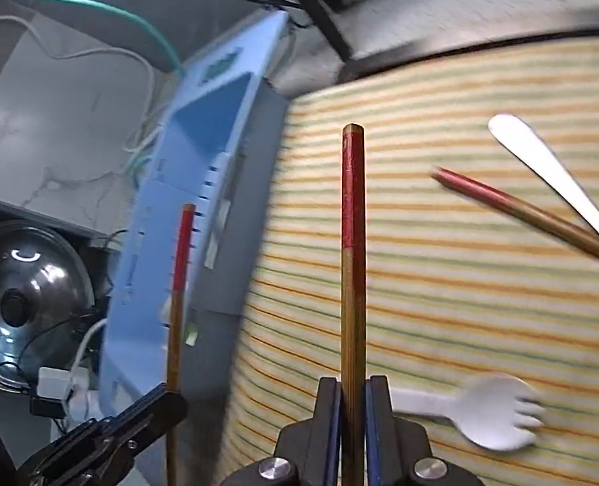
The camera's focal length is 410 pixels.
Tell me which of the white plastic spork located at (488, 409) and the spot at pixel (88, 18) is more distant from the lens.
spot at pixel (88, 18)
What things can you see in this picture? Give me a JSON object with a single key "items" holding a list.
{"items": ["chopsticks with red ends", "white spork", "white utensil handle", "blue basket", "striped cloth", "black gripper jaws", "round metallic lid with a black knob", "cables"]}
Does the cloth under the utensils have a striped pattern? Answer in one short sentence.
Yes, the cloth is striped.
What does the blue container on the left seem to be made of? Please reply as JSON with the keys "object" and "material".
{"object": "blue container", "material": "plastic"}
